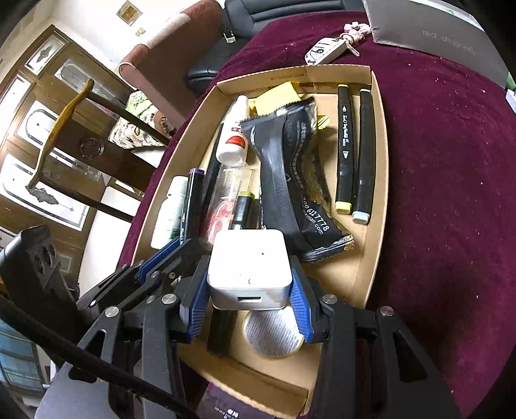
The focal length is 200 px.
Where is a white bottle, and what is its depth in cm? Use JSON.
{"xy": [232, 150], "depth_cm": 17.6}
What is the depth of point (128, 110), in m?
1.755
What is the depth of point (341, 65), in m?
0.142
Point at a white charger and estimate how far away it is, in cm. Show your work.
Location: (250, 275)
Endpoints: (208, 270), (290, 269)
Size in the image = √((290 - 208)² + (270 - 269)²) = 82 px
Actual size ≈ 4.3 cm
Distance = focal length · actual size / size in the image = 200 · 4.3 / 82 = 10.5 cm
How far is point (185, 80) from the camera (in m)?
0.995
